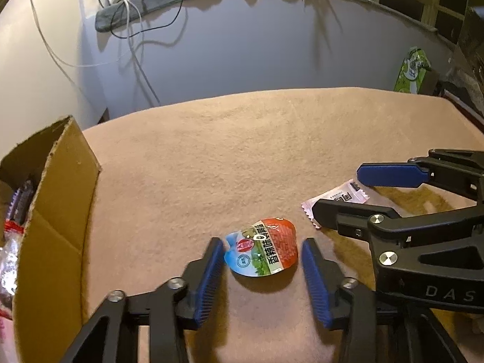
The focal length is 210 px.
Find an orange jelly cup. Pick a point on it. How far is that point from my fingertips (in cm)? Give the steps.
Where the fingertips would meet: pixel (262, 243), depth ≈ 13.1 cm
Orange jelly cup: pixel (264, 251), depth ≈ 10.4 cm
Forward = object depth - fingertip depth = 10.4 - 13.1 = -2.7 cm
Right of the fingertips ≈ 0.1 cm
Down from the fingertips ≈ -0.3 cm
Distance = √(forward² + right² + down²) = √((-2.7)² + 0.1² + (-0.3)²) = 2.7 cm
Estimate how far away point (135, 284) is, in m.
0.10
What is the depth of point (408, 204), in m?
0.15
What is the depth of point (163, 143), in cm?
18.4
